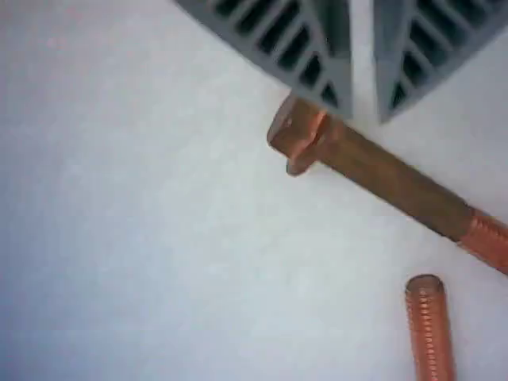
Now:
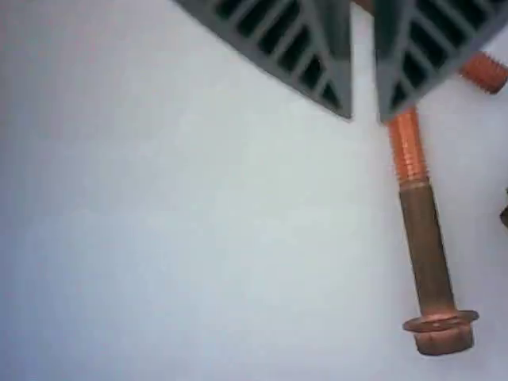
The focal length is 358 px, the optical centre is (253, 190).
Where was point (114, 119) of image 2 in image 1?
[105, 63]
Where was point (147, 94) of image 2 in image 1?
[142, 42]
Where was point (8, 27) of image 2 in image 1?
out of view
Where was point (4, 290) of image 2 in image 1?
out of view
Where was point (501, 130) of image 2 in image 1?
out of view
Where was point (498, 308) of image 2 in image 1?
out of view
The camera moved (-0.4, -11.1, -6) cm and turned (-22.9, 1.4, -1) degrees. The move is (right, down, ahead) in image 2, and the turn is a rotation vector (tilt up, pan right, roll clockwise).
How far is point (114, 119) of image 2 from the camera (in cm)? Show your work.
In image 1: (105, 63)
Lens distortion: small
Corrected for the turn = (105, 63) rotated by (22.9, -1.4, 1) degrees = (55, -145)
Parallax in y = -145 - 119 = -264 px
Pixels from centre = -145 - 190 = -335 px
Depth = (focal length * move down - pixels from centre * move ahead) / parallax = (358 * (-11.1) - (-335) * (-6)) / (-264) = (-3973.8 - 2010) / (-264) = -5983.8 / (-264) = 22.7 cm
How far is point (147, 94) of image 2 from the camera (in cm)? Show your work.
In image 1: (142, 42)
Lens distortion: small
Corrected for the turn = (142, 42) rotated by (22.9, -1.4, 1) degrees = (100, -179)
Parallax in y = -179 - 94 = -273 px
Pixels from centre = -179 - 190 = -369 px
Depth = (focal length * move down - pixels from centre * move ahead) / parallax = (358 * (-11.1) - (-369) * (-6)) / (-273) = (-3973.8 - 2214) / (-273) = -6187.8 / (-273) = 22.7 cm
